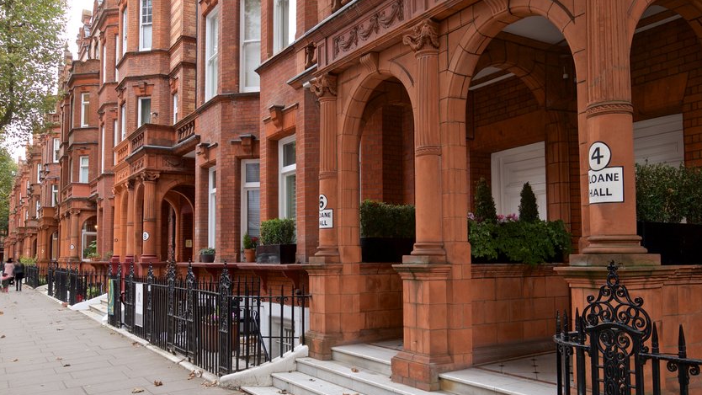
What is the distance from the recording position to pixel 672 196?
6062 millimetres

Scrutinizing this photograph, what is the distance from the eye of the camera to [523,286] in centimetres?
778

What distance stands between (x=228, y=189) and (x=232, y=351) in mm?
6149

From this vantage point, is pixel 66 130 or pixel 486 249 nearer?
pixel 486 249

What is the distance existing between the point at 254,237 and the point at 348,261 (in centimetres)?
572

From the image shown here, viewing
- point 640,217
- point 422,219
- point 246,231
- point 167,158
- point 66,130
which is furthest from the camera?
point 66,130

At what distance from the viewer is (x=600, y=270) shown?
4.79 meters

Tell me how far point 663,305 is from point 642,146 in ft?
13.7

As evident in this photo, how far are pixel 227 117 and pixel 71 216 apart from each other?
78.0 ft

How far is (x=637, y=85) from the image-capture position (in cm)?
841

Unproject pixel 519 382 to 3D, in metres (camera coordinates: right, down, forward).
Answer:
(1.68, 1.84, 6.25)

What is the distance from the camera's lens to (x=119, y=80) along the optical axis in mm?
25719

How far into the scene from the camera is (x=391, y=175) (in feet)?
40.6

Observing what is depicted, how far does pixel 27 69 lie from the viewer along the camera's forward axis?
3203 centimetres

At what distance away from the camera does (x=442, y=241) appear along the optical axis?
7.19 meters

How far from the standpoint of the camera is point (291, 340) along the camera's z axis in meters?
9.76

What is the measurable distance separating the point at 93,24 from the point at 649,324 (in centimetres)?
3572

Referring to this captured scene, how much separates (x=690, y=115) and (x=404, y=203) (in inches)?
228

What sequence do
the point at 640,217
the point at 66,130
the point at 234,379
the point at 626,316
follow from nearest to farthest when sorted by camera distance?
the point at 626,316 → the point at 640,217 → the point at 234,379 → the point at 66,130

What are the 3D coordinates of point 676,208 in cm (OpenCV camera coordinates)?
(319, 11, 610)

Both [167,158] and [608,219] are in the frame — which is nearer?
[608,219]

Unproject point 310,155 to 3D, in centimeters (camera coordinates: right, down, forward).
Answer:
(-70, -72, 1084)

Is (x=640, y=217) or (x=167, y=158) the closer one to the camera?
(x=640, y=217)
